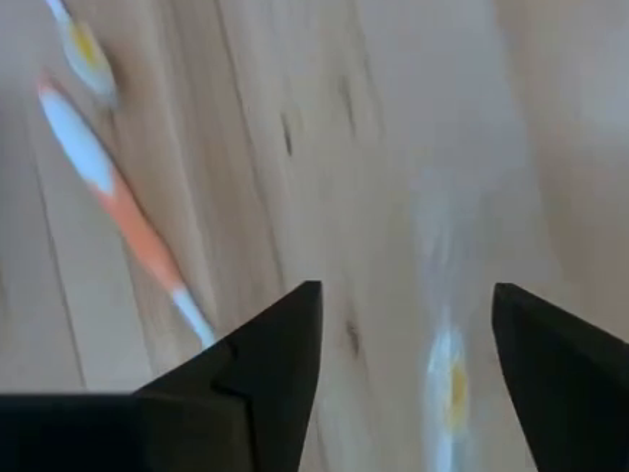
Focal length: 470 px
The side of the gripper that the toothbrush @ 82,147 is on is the left.
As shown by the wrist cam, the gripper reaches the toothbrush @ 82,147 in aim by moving up.
